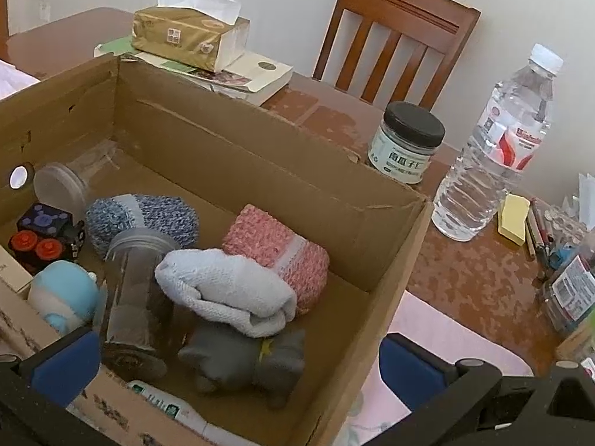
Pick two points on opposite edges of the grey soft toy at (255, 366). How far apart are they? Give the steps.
Actual size ~ 7.0 cm
Edges: (180, 360), (302, 370)
Apparent size = sqrt((302 - 180)**2 + (370 - 360)**2) = 122 px
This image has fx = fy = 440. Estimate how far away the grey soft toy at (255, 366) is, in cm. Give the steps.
Depth = focal length * actual size / apparent size = 440 * 7.0 / 122 = 25.2 cm
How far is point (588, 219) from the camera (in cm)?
76.5
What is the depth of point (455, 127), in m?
1.147
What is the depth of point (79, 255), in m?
0.314
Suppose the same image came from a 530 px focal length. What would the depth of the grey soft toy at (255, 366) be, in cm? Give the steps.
Depth = focal length * actual size / apparent size = 530 * 7.0 / 122 = 30.4 cm
